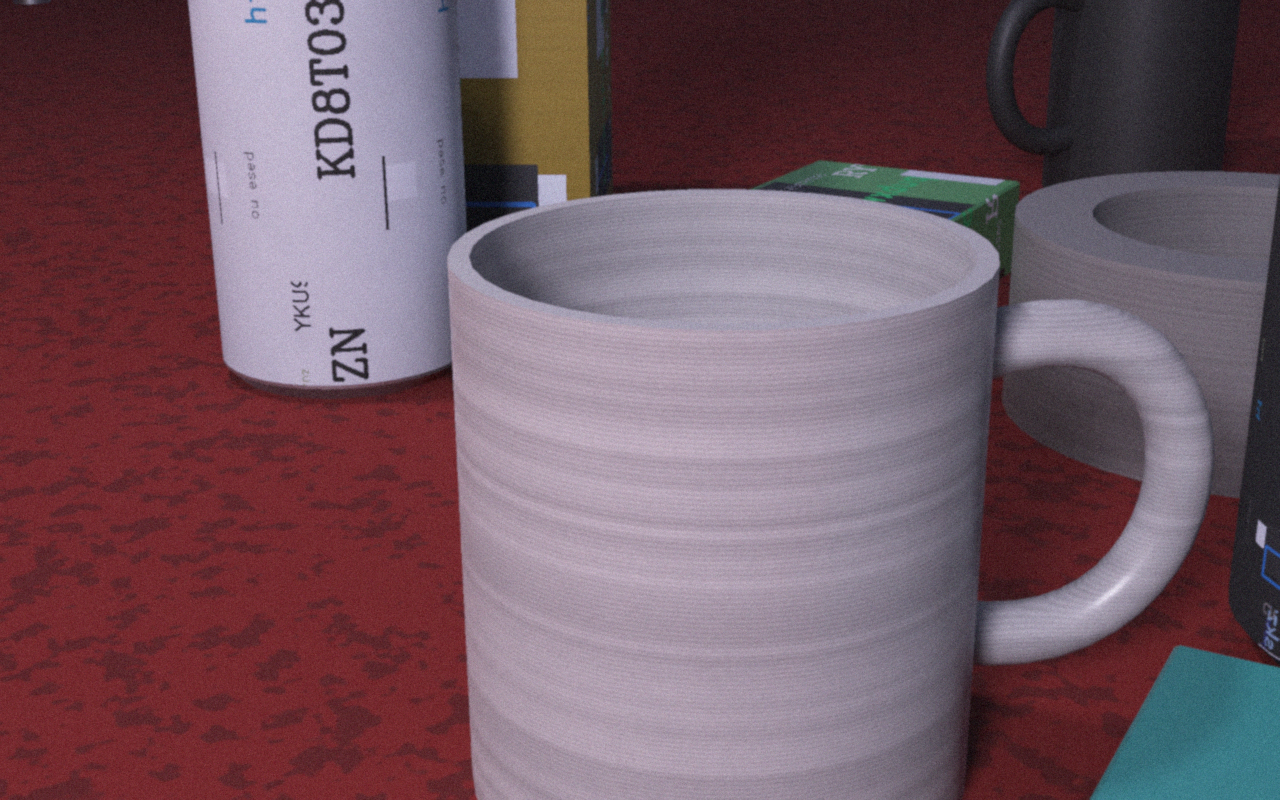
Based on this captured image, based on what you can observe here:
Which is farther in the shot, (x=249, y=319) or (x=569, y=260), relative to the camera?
(x=249, y=319)

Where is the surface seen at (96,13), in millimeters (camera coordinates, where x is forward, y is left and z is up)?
(1222, 402, 286)

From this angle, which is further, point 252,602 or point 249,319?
point 249,319

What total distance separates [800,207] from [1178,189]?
0.652 feet

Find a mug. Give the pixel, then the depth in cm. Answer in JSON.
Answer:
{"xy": [763, 493], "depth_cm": 20.4}

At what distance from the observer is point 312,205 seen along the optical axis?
0.399m

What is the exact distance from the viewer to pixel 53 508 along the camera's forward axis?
0.356 metres

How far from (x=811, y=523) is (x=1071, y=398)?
0.186 metres

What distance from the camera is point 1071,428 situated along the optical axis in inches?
14.82

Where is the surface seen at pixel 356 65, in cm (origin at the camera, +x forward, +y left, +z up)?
(39.0, 6.7, 7.9)

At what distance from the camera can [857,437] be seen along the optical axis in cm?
20.5

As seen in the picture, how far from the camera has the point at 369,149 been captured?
398 millimetres

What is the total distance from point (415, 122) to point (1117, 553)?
217 millimetres

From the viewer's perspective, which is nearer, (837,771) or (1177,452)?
(837,771)

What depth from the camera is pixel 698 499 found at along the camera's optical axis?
204 millimetres

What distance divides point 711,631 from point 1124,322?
7.8 cm

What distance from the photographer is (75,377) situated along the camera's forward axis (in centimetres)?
43.8

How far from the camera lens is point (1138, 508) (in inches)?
9.94
